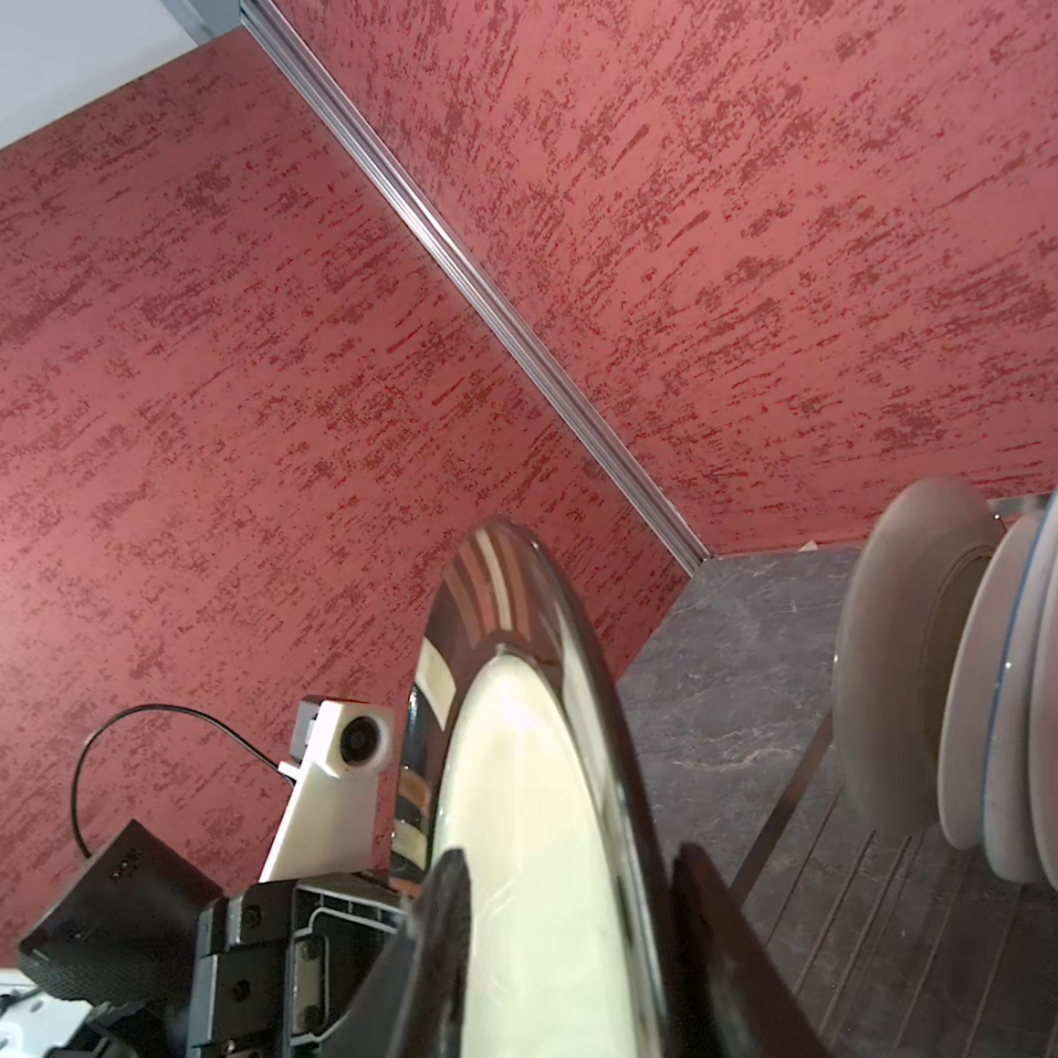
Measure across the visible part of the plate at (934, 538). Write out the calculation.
Physical size ≈ 18.5 cm
Edge pixels: (865, 818), (944, 477)
Size in pixels = √((944 − 865)² + (818 − 477)²) = 350 px
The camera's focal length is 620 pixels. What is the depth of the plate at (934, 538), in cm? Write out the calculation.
Distance from the camera = focal length × physical size ÷ size in pixels = 620 × 18.5 ÷ 350 = 32.8 cm
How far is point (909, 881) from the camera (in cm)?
40.5
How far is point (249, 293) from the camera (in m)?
0.772
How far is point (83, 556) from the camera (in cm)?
67.7
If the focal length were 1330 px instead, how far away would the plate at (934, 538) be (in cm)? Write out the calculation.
Distance from the camera = focal length × physical size ÷ size in pixels = 1330 × 18.5 ÷ 350 = 70.3 cm
